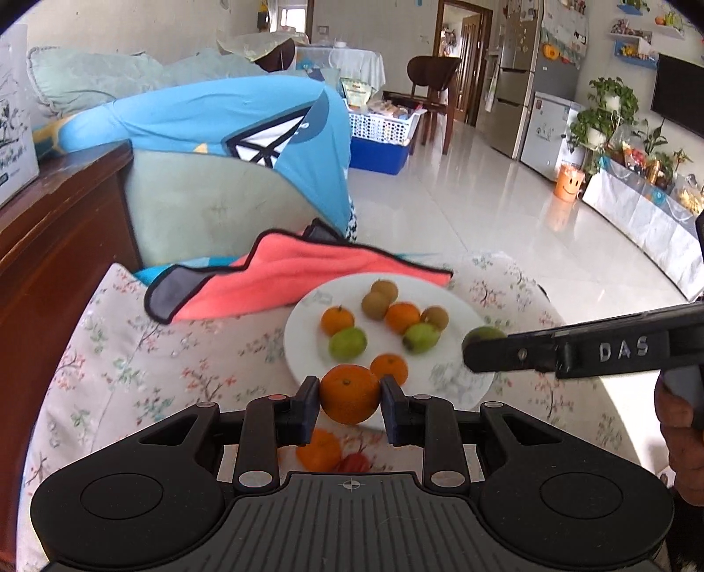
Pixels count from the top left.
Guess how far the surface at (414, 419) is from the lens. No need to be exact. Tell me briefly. The camera is 0.1 meters from the surface at (414, 419).
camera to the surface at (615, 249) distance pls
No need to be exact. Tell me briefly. The camera is 1.5 meters from the surface at (615, 249).
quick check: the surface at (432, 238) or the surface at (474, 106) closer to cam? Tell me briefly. The nearer one is the surface at (432, 238).
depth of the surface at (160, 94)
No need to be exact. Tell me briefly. Looks like 0.3 meters.
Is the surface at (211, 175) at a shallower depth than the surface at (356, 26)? Yep.
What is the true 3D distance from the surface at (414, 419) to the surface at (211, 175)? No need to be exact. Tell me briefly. My estimate is 0.4 meters.
